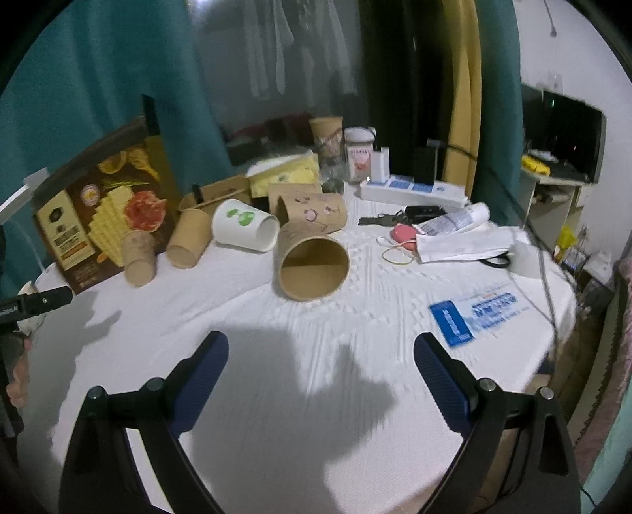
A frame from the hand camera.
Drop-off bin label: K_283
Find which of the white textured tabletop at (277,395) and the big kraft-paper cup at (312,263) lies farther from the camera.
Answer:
The big kraft-paper cup.
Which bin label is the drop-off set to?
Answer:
The drop-off bin label is K_283.
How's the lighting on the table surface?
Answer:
Bright, with soft gripper shadows
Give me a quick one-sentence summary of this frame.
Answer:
A gripper's dark jaws reach over a white-covered table cluttered with paper cups, a printed food box, cables and other small items, with curtains and a window behind.
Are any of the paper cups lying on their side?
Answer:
Yes, several cups are tipped over on the table.
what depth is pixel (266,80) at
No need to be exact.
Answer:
Approximately 717 millimeters.
